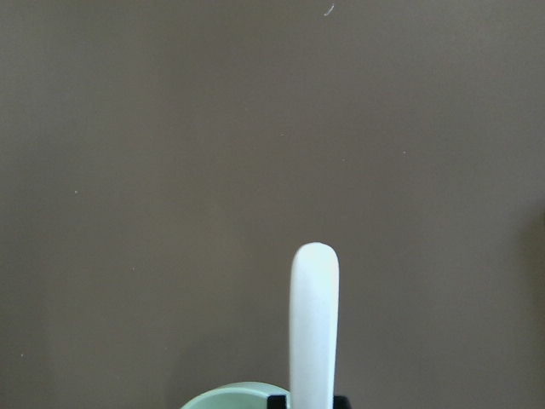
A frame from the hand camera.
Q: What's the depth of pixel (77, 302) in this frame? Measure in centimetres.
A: Its depth is about 37.1 cm.
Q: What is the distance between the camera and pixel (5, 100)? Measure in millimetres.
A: I'd estimate 410 mm.
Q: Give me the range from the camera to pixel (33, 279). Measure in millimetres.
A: Around 389 mm.
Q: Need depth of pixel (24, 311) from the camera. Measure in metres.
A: The depth is 0.391 m.
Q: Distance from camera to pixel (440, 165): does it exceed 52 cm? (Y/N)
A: N
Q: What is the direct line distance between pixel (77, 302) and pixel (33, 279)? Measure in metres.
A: 0.058 m
